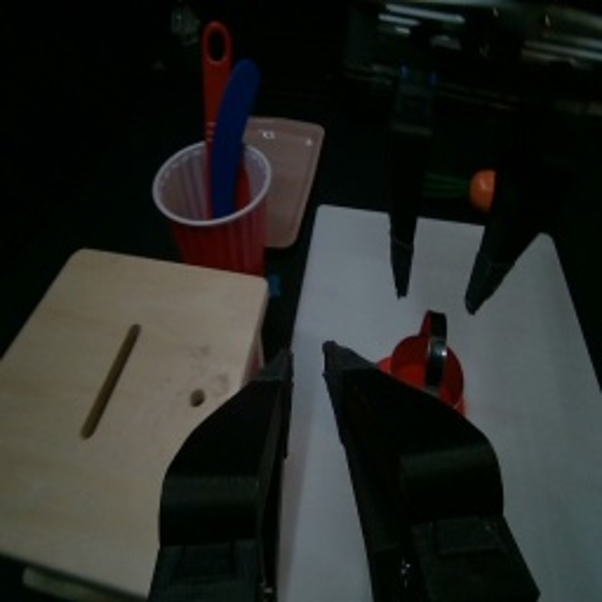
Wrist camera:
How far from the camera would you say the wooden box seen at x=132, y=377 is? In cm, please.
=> 20.7 cm.
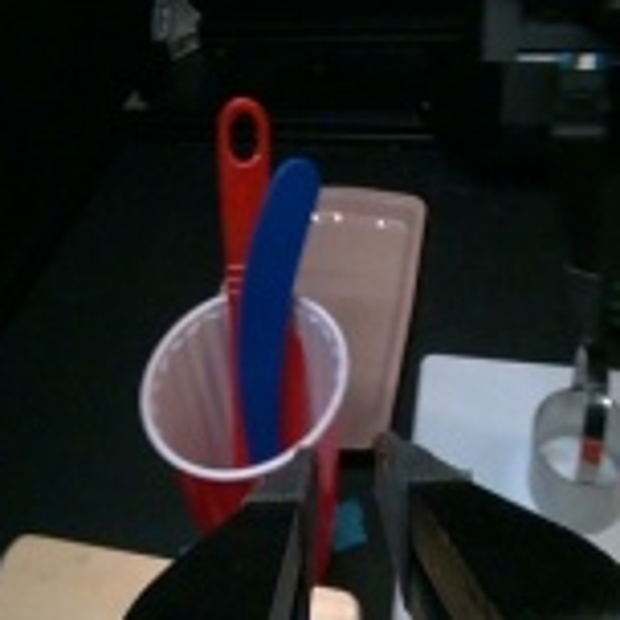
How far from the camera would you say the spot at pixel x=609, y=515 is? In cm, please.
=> 33.5 cm.
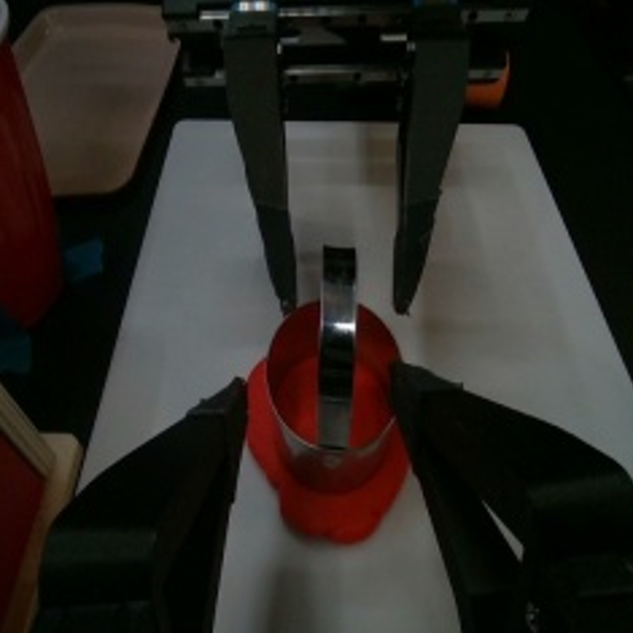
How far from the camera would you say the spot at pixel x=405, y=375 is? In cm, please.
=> 13.2 cm.
